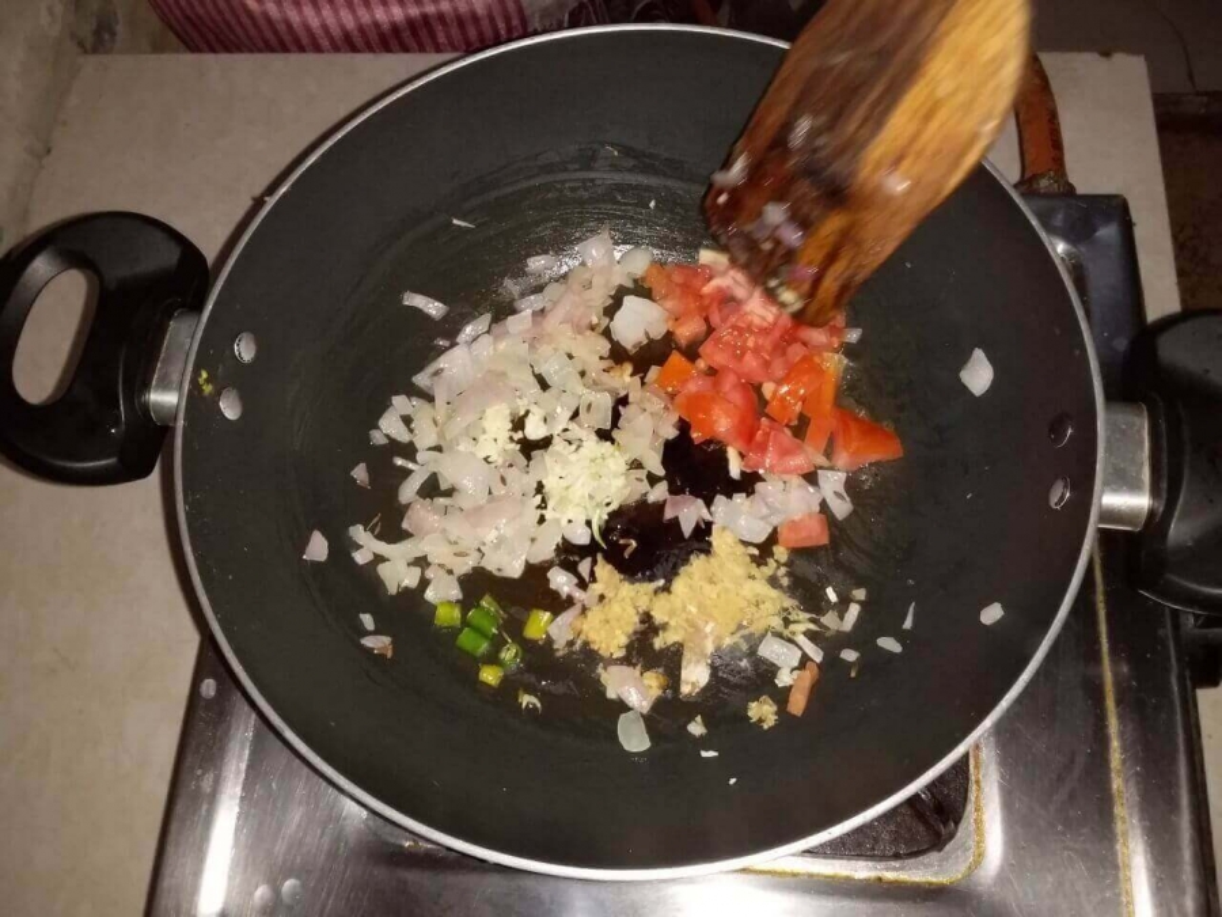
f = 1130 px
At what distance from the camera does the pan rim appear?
10.8 in
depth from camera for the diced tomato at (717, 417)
14.1 in
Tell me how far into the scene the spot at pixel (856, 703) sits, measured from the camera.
13.0 in
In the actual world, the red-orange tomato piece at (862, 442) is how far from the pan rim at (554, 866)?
6.4 in
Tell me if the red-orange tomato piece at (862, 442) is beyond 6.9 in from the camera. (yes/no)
yes
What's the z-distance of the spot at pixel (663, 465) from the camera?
14.3 in
